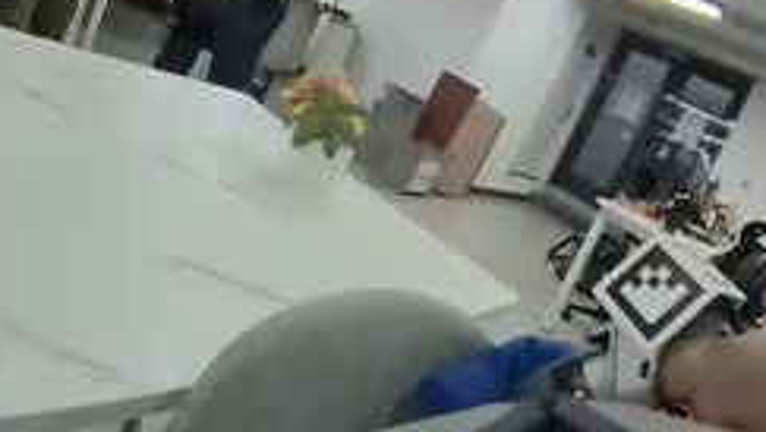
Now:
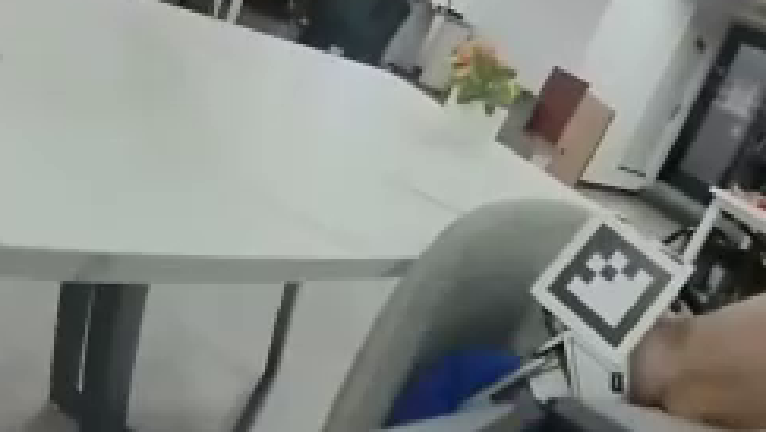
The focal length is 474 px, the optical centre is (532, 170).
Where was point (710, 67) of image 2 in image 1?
[601, 72]
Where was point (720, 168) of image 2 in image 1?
[610, 172]
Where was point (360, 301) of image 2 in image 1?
hidden
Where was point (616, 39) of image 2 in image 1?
[507, 43]
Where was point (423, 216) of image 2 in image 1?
[218, 314]
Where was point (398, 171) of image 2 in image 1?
[205, 245]
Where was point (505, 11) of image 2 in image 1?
[394, 11]
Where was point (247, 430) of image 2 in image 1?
out of view
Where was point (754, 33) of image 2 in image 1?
[643, 40]
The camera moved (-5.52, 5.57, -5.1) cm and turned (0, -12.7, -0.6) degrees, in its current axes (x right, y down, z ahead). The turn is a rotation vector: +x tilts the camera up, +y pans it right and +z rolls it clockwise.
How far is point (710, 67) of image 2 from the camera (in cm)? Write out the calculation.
Same point in image 1: (601, 72)
Lens distortion: small
Without the rotation = (601, 72) rotated by (0, 12.7, 0.6) degrees = (715, 67)
Disparity in x = 715 − 710 = 5 px, too small to triangulate
Depth by eye ≈ 520.8 cm
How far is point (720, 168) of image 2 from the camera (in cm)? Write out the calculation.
Same point in image 1: (610, 172)
Lens distortion: small
Without the rotation = (610, 172) rotated by (0, 12.7, 0.6) degrees = (724, 174)
Disparity in y = 174 − 168 = 6 px, too small to triangulate
Depth by eye ≈ 498.4 cm
